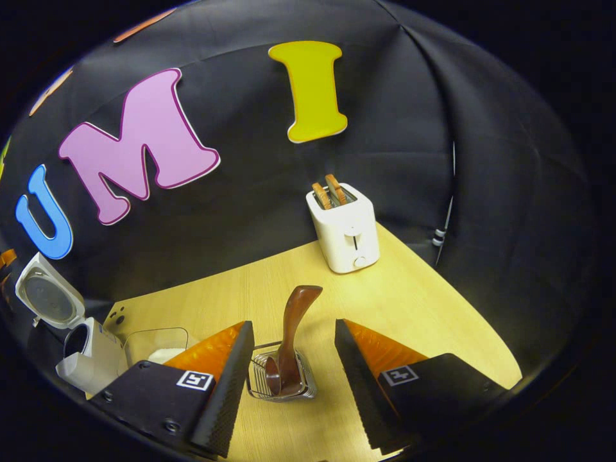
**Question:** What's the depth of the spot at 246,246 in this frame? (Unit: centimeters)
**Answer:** about 55.4 cm

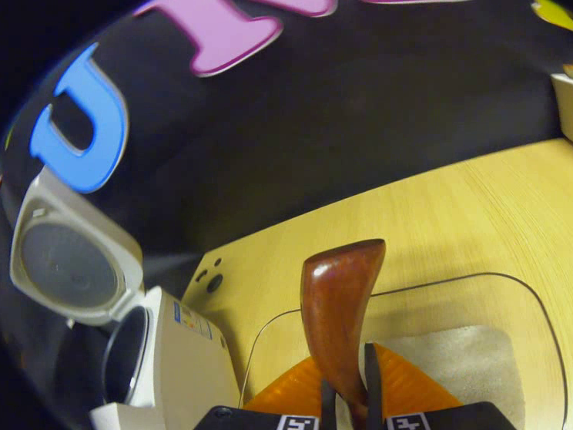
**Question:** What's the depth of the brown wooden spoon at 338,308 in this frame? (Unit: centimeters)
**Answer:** about 7.6 cm

